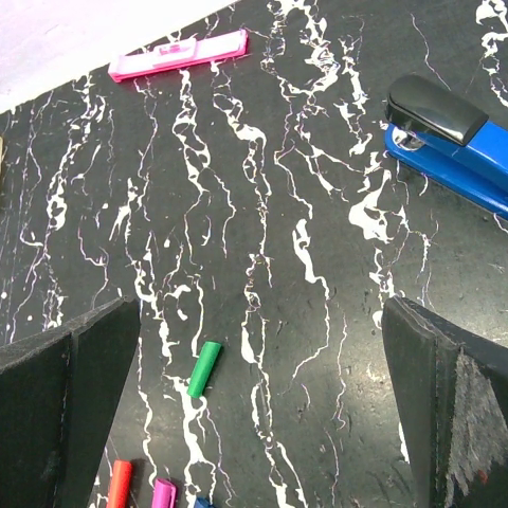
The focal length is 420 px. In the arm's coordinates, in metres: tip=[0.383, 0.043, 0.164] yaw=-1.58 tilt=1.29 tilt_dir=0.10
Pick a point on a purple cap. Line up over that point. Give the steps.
Purple cap: at (165, 489)
Where the gripper would land: (346, 361)
Offset right in the image ≈ -0.128 m
Offset up in the image ≈ -0.079 m
Image right, in the arm's axes = (cos(yaw), sin(yaw)) = (cos(-1.58), sin(-1.58)) = (-0.009, -1.000)
Image up, in the arm's axes = (-sin(yaw), cos(yaw)) = (1.000, -0.009)
Move = offset right · image right + offset up · image up = -0.128 · (-0.009, -1.000) + (-0.079) · (1.000, -0.009) = (-0.078, 0.129) m
New position = tip + move = (0.383, 0.043) + (-0.078, 0.129) = (0.305, 0.172) m
Distance to move = √((-0.078)² + 0.129²) = 0.151 m
Lined up before moving (within 0.02 m)? 0.151 ≥ 0.02, so no
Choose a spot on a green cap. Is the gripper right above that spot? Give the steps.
Green cap: at (212, 348)
Where the gripper would land: (346, 361)
Offset right in the image ≈ -0.095 m
Offset up in the image ≈ 0.013 m
Image right, in the arm's axes = (cos(yaw), sin(yaw)) = (cos(-1.58), sin(-1.58)) = (-0.009, -1.000)
Image up, in the arm's axes = (-sin(yaw), cos(yaw)) = (1.000, -0.009)
Move = offset right · image right + offset up · image up = -0.095 · (-0.009, -1.000) + 0.013 · (1.000, -0.009) = (0.014, 0.095) m
New position = tip + move = (0.383, 0.043) + (0.014, 0.095) = (0.397, 0.138) m
Distance to move = √(0.014² + 0.095²) = 0.096 m
Lined up (within 0.02 m)? 0.096 ≥ 0.02, so no
